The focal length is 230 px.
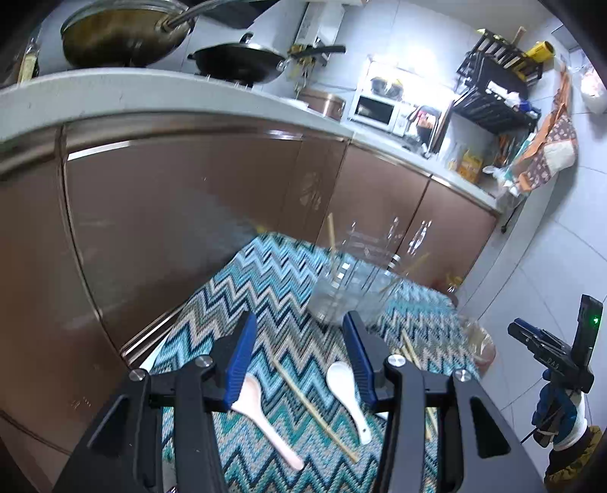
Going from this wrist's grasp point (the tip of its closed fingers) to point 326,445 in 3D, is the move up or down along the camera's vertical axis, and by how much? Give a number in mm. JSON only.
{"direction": "down", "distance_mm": 203}

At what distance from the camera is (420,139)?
4.150 feet

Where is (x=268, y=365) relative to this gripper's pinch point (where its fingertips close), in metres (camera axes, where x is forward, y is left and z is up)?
(0.174, 0.044, -0.122)

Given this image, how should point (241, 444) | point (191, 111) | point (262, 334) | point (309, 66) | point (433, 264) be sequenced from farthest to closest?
1. point (309, 66)
2. point (433, 264)
3. point (262, 334)
4. point (191, 111)
5. point (241, 444)

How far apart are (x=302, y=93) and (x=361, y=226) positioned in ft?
3.157

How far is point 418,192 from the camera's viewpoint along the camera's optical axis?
1.023 meters

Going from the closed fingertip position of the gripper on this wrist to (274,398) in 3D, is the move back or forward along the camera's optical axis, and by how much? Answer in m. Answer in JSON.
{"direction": "forward", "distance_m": 0.132}

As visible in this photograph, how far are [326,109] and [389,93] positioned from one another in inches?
19.74

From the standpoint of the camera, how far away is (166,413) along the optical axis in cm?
19.6

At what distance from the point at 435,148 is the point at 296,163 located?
127.7 cm

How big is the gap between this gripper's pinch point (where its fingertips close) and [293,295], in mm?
319

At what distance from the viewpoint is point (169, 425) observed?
0.606ft

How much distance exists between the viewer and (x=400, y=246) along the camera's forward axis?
117.4 centimetres

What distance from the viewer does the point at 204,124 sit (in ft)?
0.853

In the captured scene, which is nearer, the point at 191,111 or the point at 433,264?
the point at 191,111

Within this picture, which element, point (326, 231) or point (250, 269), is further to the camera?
point (326, 231)

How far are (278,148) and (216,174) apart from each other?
0.199m

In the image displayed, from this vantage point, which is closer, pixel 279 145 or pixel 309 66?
pixel 279 145

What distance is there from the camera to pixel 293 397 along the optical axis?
0.888 ft

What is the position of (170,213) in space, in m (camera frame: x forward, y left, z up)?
(0.287, 0.180, 0.059)

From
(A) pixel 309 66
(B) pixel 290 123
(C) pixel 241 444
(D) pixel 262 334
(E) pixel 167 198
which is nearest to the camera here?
(C) pixel 241 444

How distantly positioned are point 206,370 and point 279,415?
23.7 cm

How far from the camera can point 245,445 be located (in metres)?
0.199

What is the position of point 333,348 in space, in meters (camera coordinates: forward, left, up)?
(0.363, -0.056, -0.154)

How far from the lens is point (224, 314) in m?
0.362

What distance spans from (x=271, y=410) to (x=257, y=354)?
0.090 meters

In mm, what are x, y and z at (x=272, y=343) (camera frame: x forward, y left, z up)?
(341, 42, -136)
